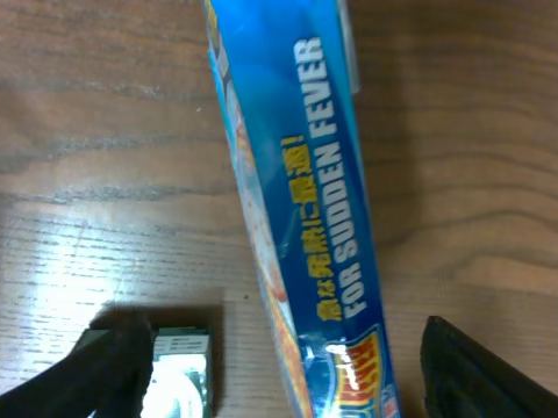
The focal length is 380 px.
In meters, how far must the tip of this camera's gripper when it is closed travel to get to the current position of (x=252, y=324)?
0.109

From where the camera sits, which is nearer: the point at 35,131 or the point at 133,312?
the point at 35,131

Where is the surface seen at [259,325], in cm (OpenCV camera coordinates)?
(-1.0, 6.2, 20.0)

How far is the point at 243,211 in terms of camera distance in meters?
0.183

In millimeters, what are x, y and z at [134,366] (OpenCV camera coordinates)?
(-32, 35, 84)

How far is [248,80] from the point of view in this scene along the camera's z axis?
2.84 inches

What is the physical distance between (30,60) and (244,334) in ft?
0.530

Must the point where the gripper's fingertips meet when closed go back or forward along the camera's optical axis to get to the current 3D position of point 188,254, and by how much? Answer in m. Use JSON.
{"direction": "forward", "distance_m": 0.092}

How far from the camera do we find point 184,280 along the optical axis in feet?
0.624

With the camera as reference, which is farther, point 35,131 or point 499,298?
point 499,298

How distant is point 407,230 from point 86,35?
17.4 cm

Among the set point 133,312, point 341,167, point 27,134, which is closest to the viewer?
point 341,167

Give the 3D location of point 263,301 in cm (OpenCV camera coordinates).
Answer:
(-0.8, 4.8, 19.5)

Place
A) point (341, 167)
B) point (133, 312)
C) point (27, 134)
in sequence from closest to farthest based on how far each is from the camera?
point (341, 167), point (27, 134), point (133, 312)

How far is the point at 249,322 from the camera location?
0.653ft

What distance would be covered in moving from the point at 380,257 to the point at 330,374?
0.384ft

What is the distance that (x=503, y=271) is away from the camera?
204 mm

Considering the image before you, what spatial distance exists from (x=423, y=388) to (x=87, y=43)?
0.249 metres

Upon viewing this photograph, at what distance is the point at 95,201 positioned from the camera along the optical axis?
0.177 meters

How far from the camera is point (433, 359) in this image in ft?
0.288

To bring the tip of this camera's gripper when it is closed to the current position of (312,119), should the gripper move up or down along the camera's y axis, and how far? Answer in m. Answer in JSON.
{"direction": "up", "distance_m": 0.052}

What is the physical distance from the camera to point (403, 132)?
18.1 cm

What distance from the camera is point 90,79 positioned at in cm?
16.4

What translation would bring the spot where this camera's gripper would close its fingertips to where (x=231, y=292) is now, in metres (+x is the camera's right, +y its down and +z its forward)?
(-0.026, 0.008, 0.099)

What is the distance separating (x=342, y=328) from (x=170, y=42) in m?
0.141

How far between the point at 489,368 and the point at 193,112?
0.149m

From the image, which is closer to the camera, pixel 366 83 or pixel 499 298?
pixel 366 83
